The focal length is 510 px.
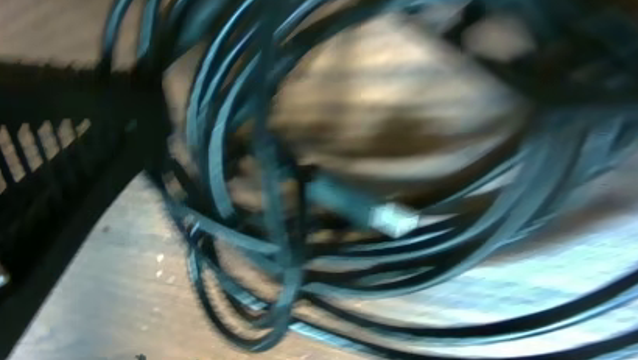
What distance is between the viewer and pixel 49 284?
11.0 cm

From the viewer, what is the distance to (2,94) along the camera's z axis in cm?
9.3

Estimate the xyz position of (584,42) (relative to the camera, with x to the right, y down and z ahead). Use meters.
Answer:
(0.053, -0.028, 0.111)

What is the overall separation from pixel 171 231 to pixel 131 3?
0.09m

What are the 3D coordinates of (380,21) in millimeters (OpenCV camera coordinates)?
(14, -39, 128)

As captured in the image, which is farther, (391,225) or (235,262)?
(235,262)

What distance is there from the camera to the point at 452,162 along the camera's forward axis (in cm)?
13.8

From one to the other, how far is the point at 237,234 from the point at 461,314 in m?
0.07

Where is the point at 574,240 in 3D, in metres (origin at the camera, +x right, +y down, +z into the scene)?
(0.063, 0.015, 0.133)

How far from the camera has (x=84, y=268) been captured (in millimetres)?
257

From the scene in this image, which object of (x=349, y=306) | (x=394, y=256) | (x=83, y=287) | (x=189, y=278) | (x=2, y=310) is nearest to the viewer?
(x=2, y=310)

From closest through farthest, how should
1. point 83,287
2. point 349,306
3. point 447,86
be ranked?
point 447,86
point 349,306
point 83,287

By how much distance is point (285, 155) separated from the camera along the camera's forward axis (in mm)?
159

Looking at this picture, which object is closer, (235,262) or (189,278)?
(235,262)

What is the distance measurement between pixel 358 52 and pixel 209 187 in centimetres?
6.3

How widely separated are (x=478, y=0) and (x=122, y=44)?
11.3 cm

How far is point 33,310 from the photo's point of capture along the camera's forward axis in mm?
106

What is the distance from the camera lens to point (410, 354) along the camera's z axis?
0.583ft

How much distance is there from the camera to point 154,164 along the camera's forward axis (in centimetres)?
16.2

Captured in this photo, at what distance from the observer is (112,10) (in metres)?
0.16

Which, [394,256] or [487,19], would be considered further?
[394,256]

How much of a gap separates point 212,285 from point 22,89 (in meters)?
0.13

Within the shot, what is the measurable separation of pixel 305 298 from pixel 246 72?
0.284 feet
